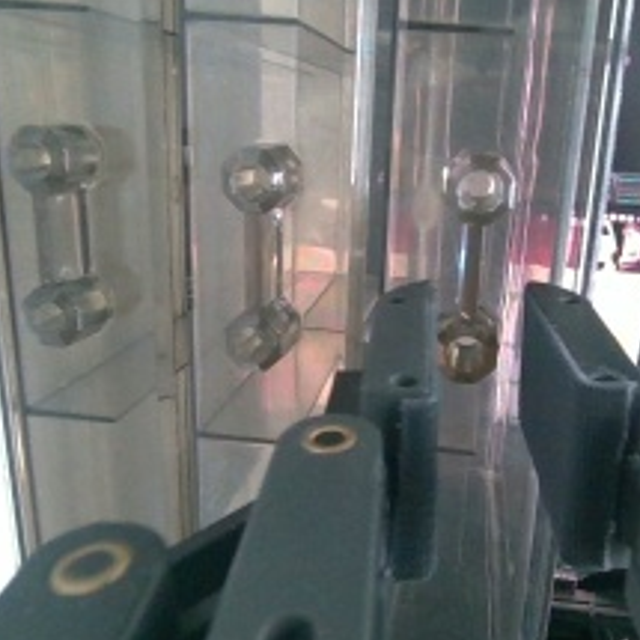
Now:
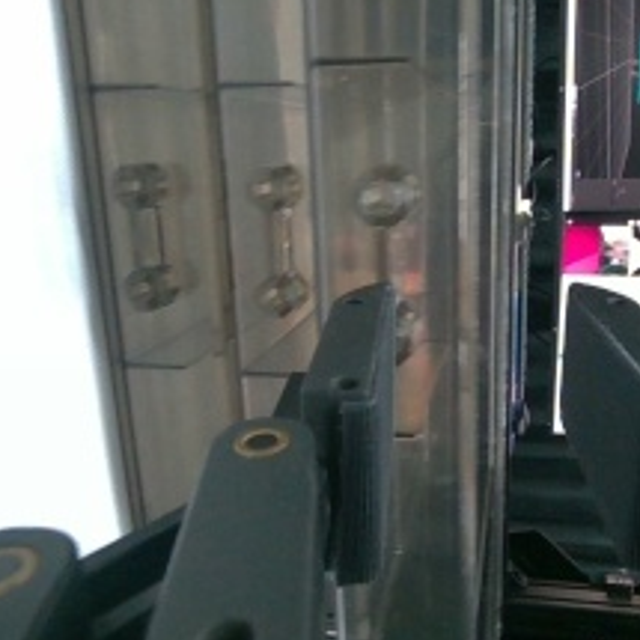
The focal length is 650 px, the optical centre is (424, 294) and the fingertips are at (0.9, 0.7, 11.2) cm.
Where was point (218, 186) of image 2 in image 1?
[176, 166]
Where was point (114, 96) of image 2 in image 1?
[20, 18]
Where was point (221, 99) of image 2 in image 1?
[187, 38]
